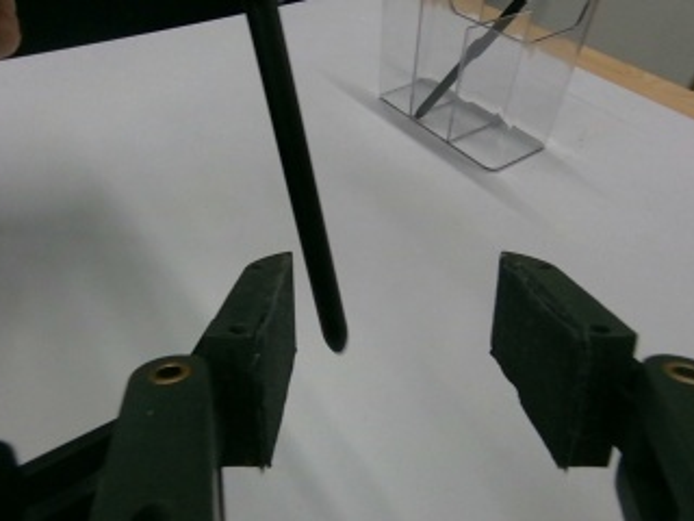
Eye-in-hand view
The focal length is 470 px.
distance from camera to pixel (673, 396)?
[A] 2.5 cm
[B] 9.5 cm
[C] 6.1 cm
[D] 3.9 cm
C

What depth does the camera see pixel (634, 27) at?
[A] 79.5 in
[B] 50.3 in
B

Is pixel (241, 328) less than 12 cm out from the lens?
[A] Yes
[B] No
A

